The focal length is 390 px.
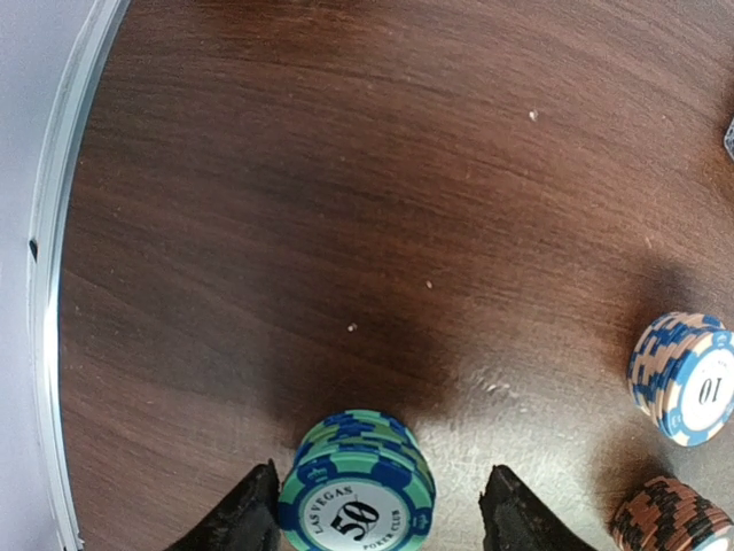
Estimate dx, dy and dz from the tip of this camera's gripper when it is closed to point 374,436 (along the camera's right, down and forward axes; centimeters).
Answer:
(-0.2, -1.4, 0.3)

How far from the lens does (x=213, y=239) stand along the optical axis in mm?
110

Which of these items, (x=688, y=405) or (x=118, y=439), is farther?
(x=118, y=439)

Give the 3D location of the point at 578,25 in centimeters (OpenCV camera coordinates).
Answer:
(7.0, -9.0, 10.1)

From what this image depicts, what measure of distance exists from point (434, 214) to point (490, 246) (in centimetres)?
1.9

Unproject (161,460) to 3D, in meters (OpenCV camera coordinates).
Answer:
(-0.082, 0.066, 0.121)

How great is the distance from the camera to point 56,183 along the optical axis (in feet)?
0.353

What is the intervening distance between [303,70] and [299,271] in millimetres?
62

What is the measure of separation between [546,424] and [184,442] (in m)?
0.128

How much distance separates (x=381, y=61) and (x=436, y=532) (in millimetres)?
163

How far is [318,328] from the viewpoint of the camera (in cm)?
11.4

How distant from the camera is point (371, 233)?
0.362ft

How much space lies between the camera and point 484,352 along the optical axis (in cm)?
11.5

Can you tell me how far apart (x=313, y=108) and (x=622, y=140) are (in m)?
0.101

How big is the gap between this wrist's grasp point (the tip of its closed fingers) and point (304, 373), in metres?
0.042

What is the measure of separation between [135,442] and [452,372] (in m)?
0.120

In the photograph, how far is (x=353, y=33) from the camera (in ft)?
0.336

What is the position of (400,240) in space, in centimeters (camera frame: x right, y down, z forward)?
(0.7, -1.3, 11.1)

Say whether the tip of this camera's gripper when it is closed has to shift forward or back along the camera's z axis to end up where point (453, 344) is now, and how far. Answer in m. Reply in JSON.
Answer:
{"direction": "forward", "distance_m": 0.021}

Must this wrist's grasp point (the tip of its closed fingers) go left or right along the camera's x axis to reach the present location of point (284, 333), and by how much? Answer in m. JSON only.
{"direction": "left", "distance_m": 0.029}

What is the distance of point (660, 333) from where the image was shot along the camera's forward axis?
104mm

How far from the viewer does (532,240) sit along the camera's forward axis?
0.110 meters

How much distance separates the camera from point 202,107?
10.5 centimetres
